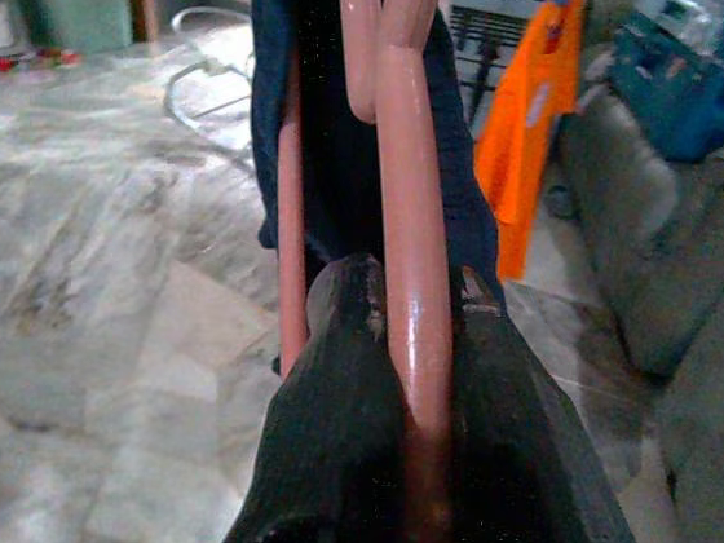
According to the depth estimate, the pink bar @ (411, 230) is 0.071m from the camera.
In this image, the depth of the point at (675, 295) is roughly 0.991m.
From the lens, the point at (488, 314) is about 0.073m away.
